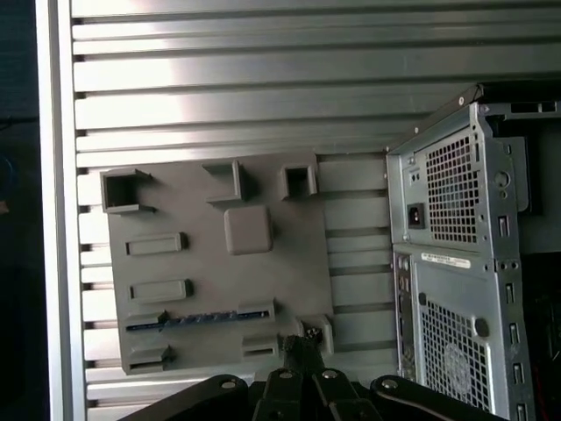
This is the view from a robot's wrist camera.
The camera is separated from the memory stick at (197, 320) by 33.5 centimetres.
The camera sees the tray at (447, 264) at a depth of 24.4 centimetres.
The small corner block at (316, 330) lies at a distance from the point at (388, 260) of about 10.4 centimetres.
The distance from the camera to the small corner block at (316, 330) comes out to 34.1 centimetres.
